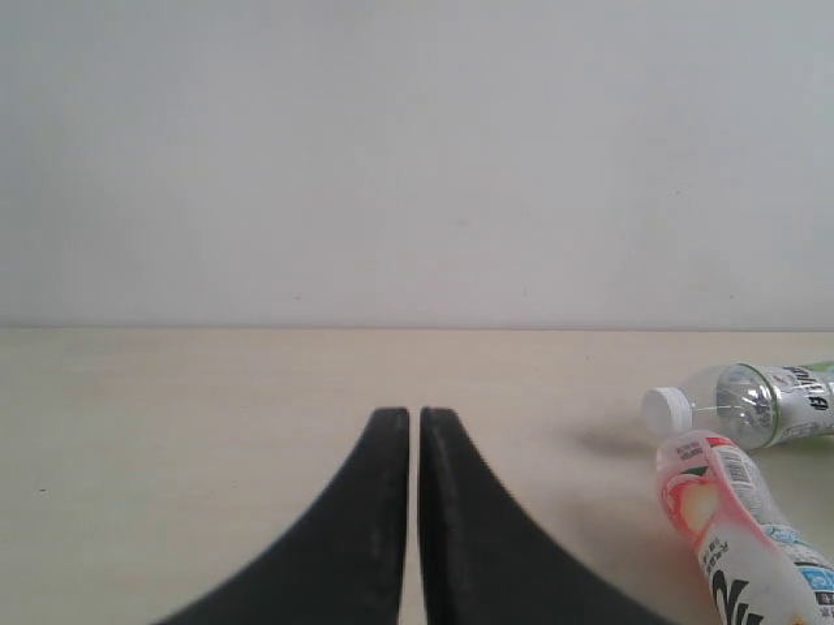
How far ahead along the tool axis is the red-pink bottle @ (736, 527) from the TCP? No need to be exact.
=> 15 cm
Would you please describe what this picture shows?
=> Two dark gripper fingers extend over a pale, light brown surface in front of a plain whitish wall, with a clear, white-capped bottle and a red, pink and white bottle-like container lying at the right.
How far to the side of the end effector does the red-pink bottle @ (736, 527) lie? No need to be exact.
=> right by 15 cm
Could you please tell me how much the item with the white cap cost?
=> Sorry, the photo can't tell me that.
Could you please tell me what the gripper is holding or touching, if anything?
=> Nothing, it appears empty.
